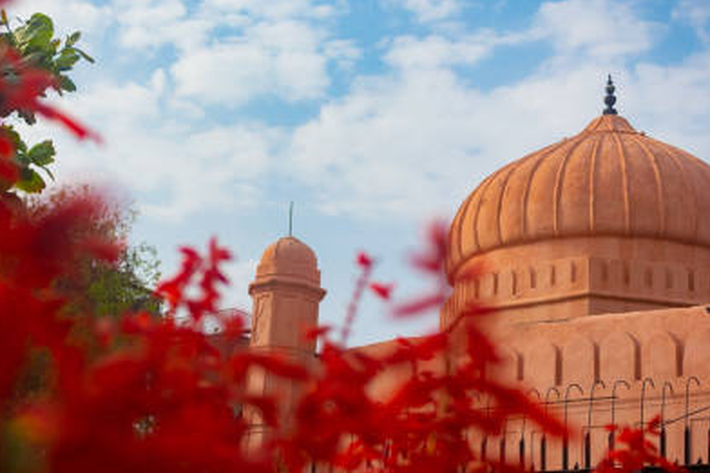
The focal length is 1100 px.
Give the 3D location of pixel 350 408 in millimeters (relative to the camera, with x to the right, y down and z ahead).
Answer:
(-6, 236, 1517)

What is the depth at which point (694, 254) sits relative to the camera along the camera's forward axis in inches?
747

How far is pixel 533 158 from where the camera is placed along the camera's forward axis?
2064 cm

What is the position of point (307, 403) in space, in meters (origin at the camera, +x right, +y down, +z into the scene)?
(-0.06, 0.22, 1.44)

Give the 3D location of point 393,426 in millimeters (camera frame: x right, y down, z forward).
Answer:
(65, 318, 1855)

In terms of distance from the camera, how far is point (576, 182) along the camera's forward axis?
19368 millimetres

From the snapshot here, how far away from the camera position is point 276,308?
15.3 meters

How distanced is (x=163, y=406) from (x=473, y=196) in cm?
1970

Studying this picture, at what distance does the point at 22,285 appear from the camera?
1175 millimetres

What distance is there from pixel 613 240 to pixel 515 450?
22.1 ft

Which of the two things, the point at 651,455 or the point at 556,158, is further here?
the point at 556,158

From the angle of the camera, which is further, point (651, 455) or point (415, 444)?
point (651, 455)

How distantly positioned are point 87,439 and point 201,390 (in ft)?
1.80

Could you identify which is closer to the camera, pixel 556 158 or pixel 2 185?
pixel 2 185

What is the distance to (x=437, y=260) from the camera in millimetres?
1823

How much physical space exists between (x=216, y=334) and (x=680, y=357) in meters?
13.0

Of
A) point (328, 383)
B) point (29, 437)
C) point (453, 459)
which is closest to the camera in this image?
point (29, 437)

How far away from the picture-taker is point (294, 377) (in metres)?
1.25

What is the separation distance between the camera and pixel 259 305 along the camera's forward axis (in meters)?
15.6

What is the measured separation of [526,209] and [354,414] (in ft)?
59.7

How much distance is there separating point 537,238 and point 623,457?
16.6 meters

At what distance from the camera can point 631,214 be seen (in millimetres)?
18845

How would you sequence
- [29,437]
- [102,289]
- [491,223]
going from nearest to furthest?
[29,437] → [102,289] → [491,223]
